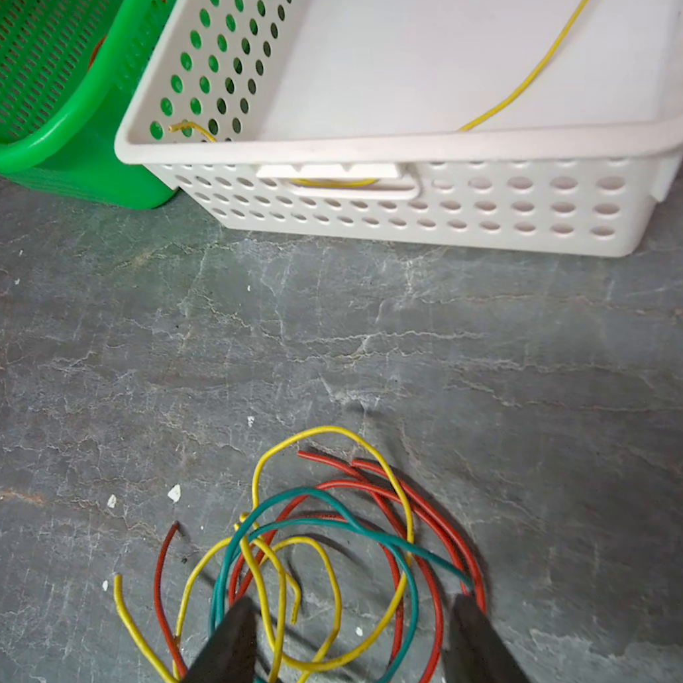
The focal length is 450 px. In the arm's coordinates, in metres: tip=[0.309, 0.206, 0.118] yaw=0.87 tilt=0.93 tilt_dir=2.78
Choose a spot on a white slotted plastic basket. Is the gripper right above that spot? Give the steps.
White slotted plastic basket: at (332, 82)
Going straight down, the gripper lands at: (449, 601)
Error right in the picture ≈ -0.050 m
Error up in the picture ≈ 0.290 m
Picture right, in the arm's axes = (cos(yaw), sin(yaw)) = (cos(0.87), sin(0.87)) = (0.645, 0.764)
Picture up, in the arm's axes = (-sin(yaw), cos(yaw)) = (-0.764, 0.645)
Move = error right · picture right + error up · picture up = -0.050 · (0.645, 0.764) + 0.290 · (-0.764, 0.645) = (-0.254, 0.149) m
New position = tip + move = (0.309, 0.206) + (-0.254, 0.149) = (0.055, 0.355) m
Length of the move = √((-0.254)² + 0.149²) = 0.294 m
Lined up (within 0.02 m)? 0.294 ≥ 0.02, so no
